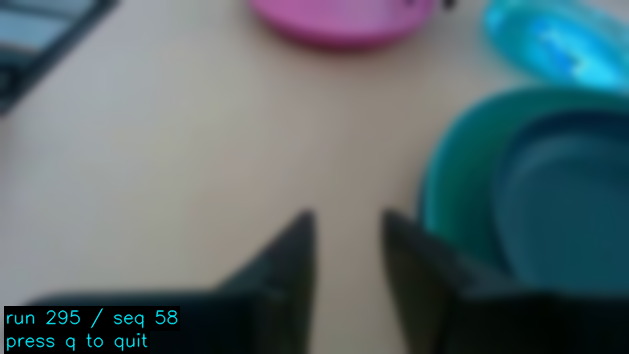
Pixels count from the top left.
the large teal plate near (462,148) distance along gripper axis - 9 cm
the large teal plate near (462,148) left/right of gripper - right
